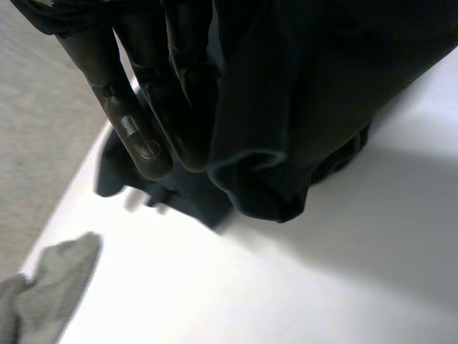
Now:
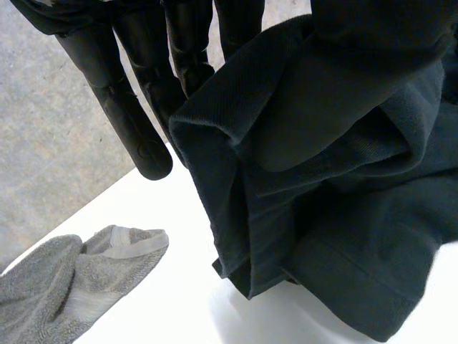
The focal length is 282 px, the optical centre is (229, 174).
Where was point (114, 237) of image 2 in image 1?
[47, 261]
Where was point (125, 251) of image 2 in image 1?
[59, 271]
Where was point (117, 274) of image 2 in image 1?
[54, 301]
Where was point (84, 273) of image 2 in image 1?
[24, 314]
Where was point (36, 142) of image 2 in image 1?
out of view
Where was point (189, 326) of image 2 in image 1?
[122, 331]
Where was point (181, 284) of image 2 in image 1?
[112, 285]
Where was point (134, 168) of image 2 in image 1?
[73, 177]
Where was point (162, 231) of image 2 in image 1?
[90, 233]
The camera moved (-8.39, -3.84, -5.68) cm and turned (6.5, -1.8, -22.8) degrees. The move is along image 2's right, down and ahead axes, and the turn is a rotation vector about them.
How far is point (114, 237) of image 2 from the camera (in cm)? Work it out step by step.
Match in image 1: (47, 261)
Lens distortion: small
With the camera's turn undone = (47, 261) rotated by (-6.5, 1.8, 22.8) degrees = (29, 217)
Disparity in x = 29 - 114 = -85 px
Pixels from centre = 29 - 229 = -200 px
Depth = (focal length * move right - pixels from centre * move ahead) / disparity = (282 * (-8.39) - (-200) * (-5.68)) / (-85) = (-2365.98 - 1136) / (-85) = -3501.98 / (-85) = 41.2 cm
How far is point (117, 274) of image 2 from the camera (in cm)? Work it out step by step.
Match in image 1: (54, 301)
Lens distortion: small
With the camera's turn undone = (54, 301) rotated by (-6.5, 1.8, 22.8) degrees = (16, 258)
Disparity in x = 16 - 117 = -101 px
Pixels from centre = 16 - 229 = -213 px
Depth = (focal length * move right - pixels from centre * move ahead) / disparity = (282 * (-8.39) - (-213) * (-5.68)) / (-101) = (-2365.98 - 1209.84) / (-101) = -3575.82 / (-101) = 35.4 cm
